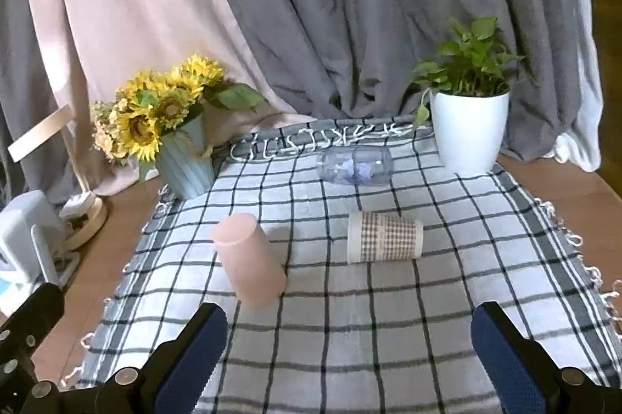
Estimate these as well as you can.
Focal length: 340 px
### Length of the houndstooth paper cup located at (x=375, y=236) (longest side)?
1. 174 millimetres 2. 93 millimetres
2.

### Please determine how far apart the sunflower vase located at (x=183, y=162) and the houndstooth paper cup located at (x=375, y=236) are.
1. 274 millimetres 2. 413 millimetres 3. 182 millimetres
2.

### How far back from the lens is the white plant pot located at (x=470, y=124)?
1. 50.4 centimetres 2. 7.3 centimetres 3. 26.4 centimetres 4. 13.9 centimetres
1.

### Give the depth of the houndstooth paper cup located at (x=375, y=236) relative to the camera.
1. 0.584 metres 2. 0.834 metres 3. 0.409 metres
3.

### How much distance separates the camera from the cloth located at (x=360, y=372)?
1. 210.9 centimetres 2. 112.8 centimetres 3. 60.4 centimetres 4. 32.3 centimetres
4.

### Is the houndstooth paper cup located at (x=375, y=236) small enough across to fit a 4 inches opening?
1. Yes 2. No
1.

